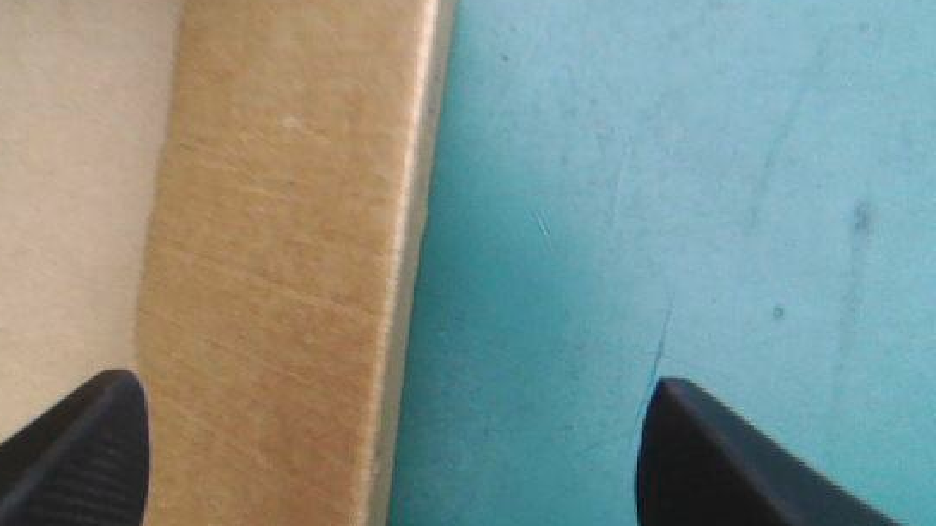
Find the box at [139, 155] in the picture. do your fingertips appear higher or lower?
In the picture, the fingertips appear lower than the box at [139, 155].
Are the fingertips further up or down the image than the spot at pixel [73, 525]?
The fingertips are further up in the image.
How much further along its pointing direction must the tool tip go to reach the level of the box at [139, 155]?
16.7 cm.
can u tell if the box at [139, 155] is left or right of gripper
I'm going with left.
